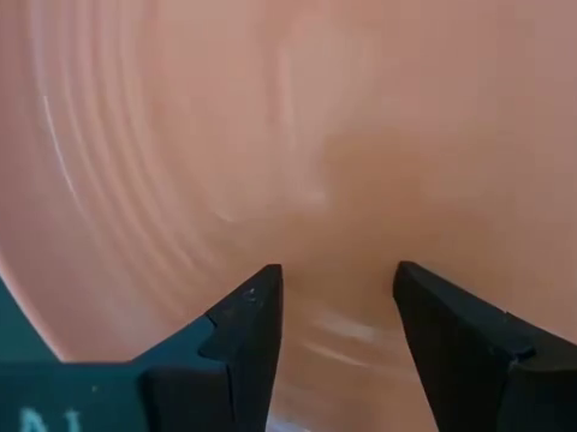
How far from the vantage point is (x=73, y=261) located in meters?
0.115

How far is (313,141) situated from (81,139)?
2.65 inches

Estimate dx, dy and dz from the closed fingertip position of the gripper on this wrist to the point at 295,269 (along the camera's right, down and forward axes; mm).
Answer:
(-13, -5, 2)

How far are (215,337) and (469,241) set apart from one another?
2.80 inches

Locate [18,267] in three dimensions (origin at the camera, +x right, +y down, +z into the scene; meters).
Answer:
(-0.075, 0.014, 0.111)

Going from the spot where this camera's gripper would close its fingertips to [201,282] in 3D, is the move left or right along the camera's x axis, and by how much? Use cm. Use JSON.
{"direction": "left", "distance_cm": 4.1}

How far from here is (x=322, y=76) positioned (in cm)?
10.3

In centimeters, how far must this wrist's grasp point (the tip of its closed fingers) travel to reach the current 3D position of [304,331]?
1.7

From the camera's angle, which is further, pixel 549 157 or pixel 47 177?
pixel 47 177

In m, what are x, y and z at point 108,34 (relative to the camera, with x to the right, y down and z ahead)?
(-0.050, -0.051, 0.111)

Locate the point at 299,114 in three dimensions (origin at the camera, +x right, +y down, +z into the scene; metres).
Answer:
(0.003, -0.027, 0.105)

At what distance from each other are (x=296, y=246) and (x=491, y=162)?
2.21 inches

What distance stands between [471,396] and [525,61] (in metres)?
0.078

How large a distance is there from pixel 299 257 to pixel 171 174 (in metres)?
0.044

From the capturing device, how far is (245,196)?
0.111 m

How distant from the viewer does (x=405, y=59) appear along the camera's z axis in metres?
0.099

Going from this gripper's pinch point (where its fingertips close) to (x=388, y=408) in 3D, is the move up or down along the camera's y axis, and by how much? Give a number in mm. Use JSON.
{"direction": "down", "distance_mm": 35}

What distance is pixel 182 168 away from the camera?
0.113 metres

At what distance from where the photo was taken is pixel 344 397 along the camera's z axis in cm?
10.9

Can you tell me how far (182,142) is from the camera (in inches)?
4.42

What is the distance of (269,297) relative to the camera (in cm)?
8.5

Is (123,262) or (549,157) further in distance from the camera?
(123,262)

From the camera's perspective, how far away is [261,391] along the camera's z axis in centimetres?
7.9

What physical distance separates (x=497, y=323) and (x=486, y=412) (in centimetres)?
1.5
